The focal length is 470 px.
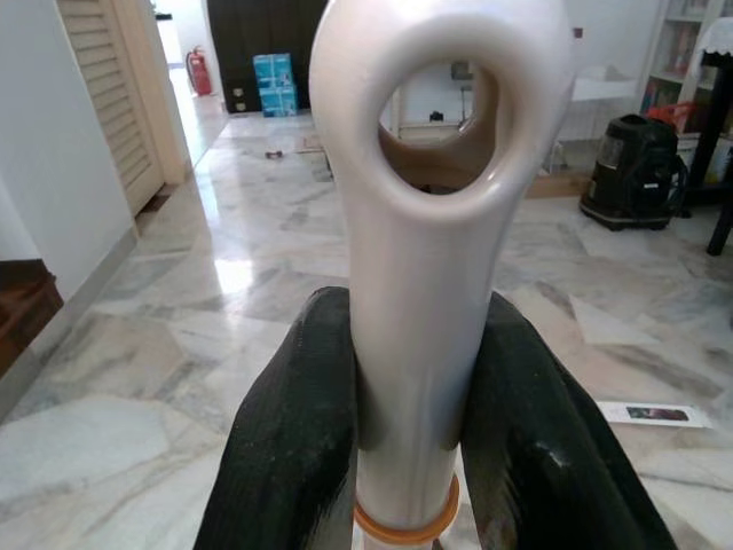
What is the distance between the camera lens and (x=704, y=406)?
107.8 centimetres

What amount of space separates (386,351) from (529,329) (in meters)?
0.029

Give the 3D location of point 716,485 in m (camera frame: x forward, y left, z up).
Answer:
(0.912, -0.671, -0.415)

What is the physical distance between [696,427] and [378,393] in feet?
4.021

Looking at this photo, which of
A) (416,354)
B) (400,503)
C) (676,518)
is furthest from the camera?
(676,518)

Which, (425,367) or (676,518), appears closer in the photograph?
(425,367)

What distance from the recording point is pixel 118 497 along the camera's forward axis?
92.8 cm

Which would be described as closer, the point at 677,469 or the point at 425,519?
the point at 425,519

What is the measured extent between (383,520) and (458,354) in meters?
0.044

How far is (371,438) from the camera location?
0.076 meters

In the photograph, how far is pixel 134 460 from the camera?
99.8 cm

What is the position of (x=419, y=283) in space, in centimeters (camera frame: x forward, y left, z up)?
(6.1, -0.6, -0.1)

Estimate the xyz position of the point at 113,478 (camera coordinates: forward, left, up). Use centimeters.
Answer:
(96.5, 53.5, -42.8)

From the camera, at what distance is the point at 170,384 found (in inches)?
46.76

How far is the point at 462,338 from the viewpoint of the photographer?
6.9 centimetres

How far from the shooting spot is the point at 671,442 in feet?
3.252

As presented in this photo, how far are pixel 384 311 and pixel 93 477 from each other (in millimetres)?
1156

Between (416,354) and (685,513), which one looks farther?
(685,513)

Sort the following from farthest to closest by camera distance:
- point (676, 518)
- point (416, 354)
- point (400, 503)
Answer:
1. point (676, 518)
2. point (400, 503)
3. point (416, 354)

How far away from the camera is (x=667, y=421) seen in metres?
1.035

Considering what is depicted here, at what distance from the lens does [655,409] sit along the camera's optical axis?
1.065m

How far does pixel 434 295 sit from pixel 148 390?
1.281 metres
